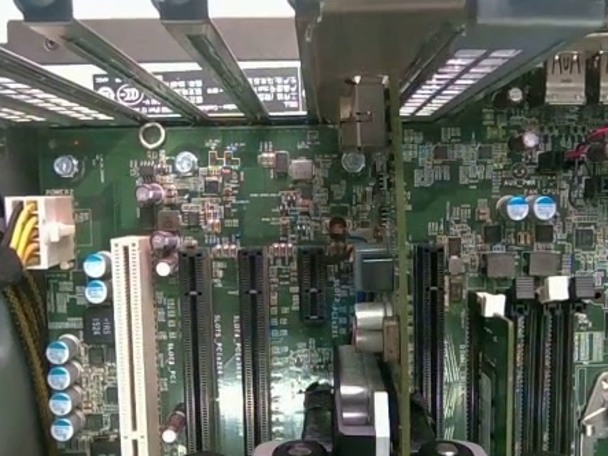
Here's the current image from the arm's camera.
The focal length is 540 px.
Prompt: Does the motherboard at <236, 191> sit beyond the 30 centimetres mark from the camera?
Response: No.

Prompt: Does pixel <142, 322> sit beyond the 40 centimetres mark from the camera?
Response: No.

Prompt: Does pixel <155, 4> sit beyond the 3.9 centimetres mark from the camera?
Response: Yes.

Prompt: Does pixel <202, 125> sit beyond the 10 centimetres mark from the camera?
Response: Yes.

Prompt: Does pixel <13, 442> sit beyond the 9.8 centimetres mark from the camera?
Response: Yes.

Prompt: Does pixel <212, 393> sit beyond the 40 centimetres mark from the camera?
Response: No.

